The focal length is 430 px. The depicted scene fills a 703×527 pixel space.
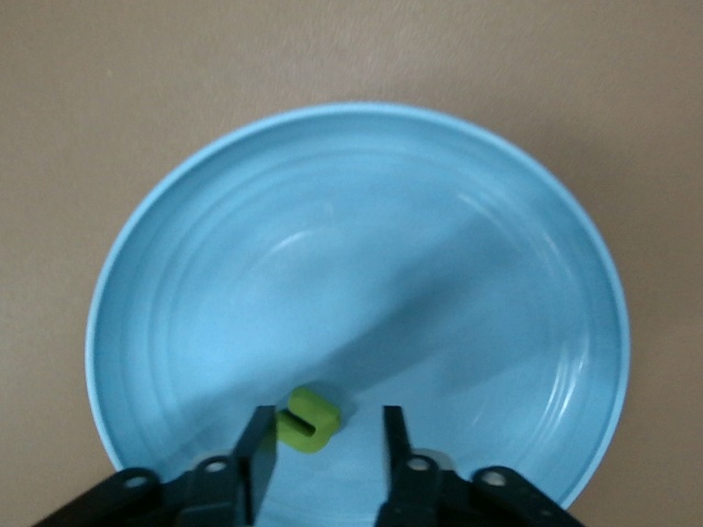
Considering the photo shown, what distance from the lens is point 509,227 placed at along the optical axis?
158 millimetres

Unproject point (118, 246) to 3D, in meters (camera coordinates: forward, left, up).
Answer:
(0.140, 0.078, 0.007)

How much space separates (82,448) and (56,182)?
117mm

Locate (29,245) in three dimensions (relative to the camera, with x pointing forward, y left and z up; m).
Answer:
(0.167, 0.129, 0.009)

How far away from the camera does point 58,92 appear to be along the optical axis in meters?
0.154

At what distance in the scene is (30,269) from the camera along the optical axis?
0.555 ft

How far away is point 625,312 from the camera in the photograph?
0.151 m

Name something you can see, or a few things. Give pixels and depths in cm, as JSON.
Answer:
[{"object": "blue plate", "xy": [461, 286], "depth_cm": 16.7}, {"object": "green letter", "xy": [307, 418], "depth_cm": 17.1}]

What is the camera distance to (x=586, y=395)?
16.9cm

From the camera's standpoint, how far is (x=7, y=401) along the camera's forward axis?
0.598ft

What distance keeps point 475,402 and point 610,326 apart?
2.39 inches

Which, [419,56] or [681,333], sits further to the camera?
[681,333]

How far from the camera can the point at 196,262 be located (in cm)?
16.1

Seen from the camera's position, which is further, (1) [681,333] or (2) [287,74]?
(1) [681,333]

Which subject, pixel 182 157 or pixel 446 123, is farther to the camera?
pixel 182 157

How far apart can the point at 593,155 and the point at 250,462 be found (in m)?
0.163

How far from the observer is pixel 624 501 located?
0.655 ft

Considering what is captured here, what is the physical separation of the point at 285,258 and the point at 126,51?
0.307ft
